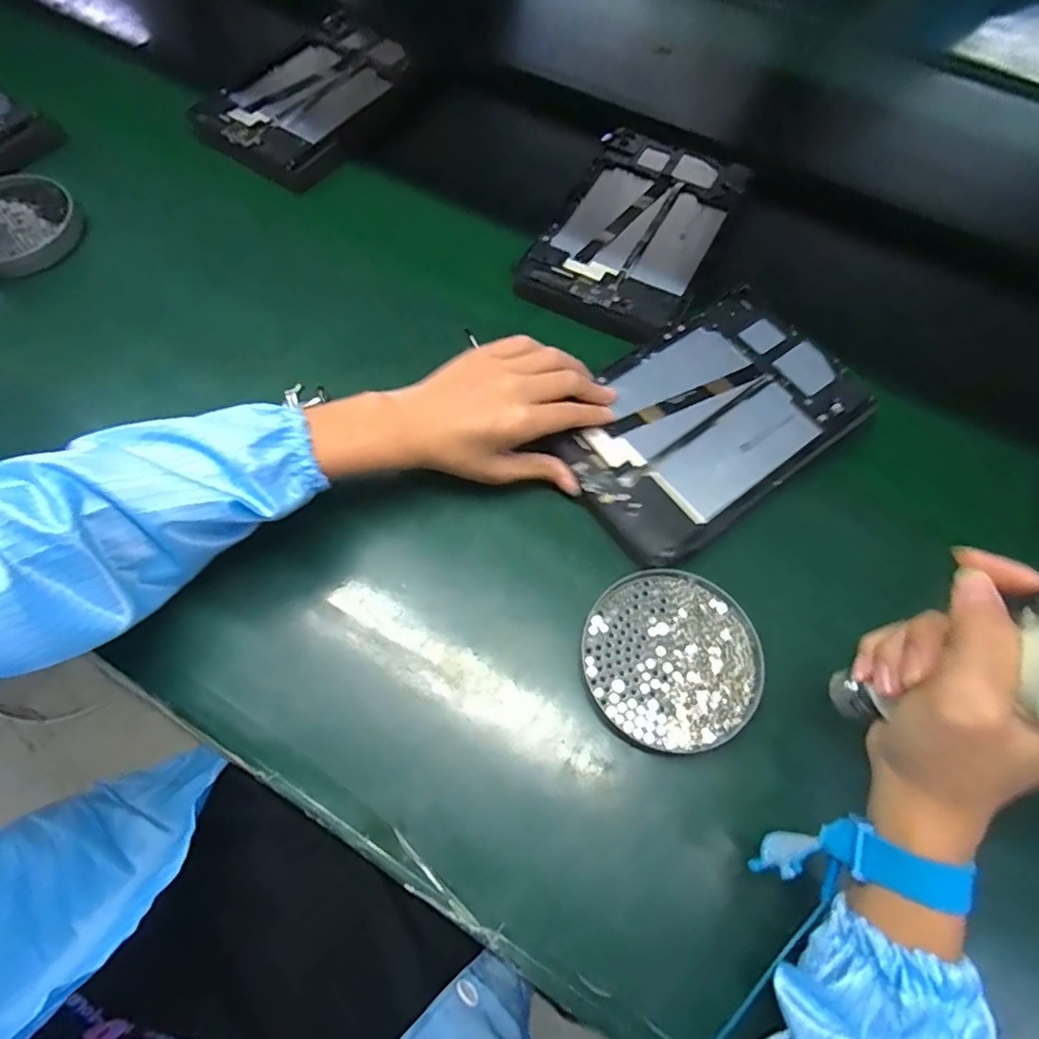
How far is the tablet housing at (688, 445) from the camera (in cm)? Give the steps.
Opposite edges: (593, 512), (812, 341)
Actual span ~ 21.4 cm
Apparent span = sqrt((812 - 593)**2 + (512 - 341)**2) = 278 px
Focal length ~ 560 px
Depth = focal length * actual span / apparent span = 560 * 21.4 / 278 = 43.1 cm
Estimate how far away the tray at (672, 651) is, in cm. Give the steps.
Opposite edges: (672, 569), (672, 755)
Actual span ~ 12.2 cm
Apparent span = 755 - 569 = 186 px
Depth = focal length * actual span / apparent span = 560 * 12.2 / 186 = 36.7 cm
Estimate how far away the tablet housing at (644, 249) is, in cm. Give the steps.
Opposite edges: (673, 147), (580, 322)
Actual span ~ 19.0 cm
Apparent span = sqrt((673 - 580)**2 + (322 - 147)**2) = 198 px
Depth = focal length * actual span / apparent span = 560 * 19.0 / 198 = 53.7 cm
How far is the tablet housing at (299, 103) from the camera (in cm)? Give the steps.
Opposite edges: (232, 158), (401, 46)
Actual span ~ 22.6 cm
Apparent span = sqrt((401 - 232)**2 + (158 - 46)**2) = 203 px
Depth = focal length * actual span / apparent span = 560 * 22.6 / 203 = 62.3 cm
